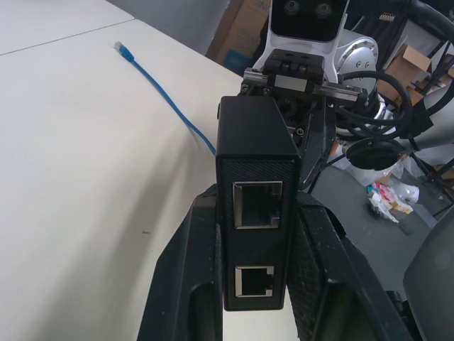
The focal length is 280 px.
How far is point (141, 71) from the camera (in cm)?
43.8
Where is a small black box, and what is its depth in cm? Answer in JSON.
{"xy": [257, 156], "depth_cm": 7.0}
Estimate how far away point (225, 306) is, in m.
0.087
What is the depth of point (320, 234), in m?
0.068
